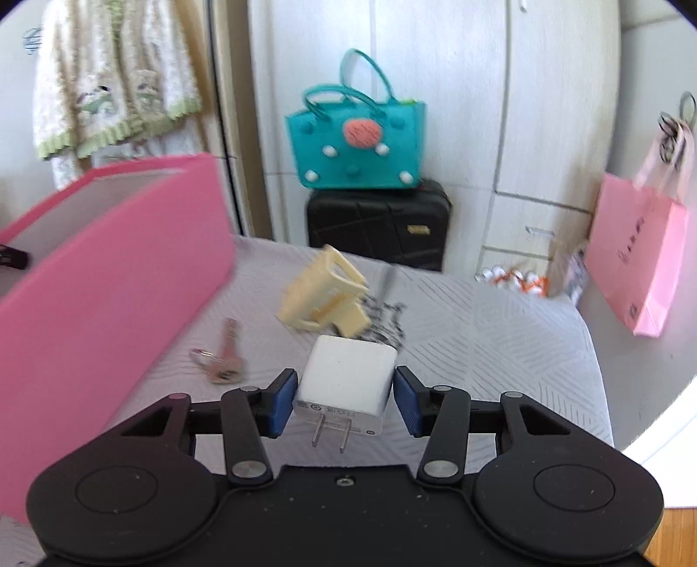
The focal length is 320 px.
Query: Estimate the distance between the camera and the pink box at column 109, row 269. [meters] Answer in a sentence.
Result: From the lens, the pink box at column 109, row 269 is about 0.153 meters away.
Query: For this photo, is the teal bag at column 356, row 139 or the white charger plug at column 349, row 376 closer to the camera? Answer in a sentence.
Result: Looking at the teal bag at column 356, row 139 and the white charger plug at column 349, row 376, what sits nearer the lens is the white charger plug.
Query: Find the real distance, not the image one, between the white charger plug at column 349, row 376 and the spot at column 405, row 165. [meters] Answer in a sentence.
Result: The Euclidean distance from the white charger plug at column 349, row 376 to the spot at column 405, row 165 measures 0.673 meters.
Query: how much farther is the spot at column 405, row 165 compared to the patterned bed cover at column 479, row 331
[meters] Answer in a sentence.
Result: The distance from the camera to the spot at column 405, row 165 exceeds that to the patterned bed cover at column 479, row 331 by 0.467 meters.
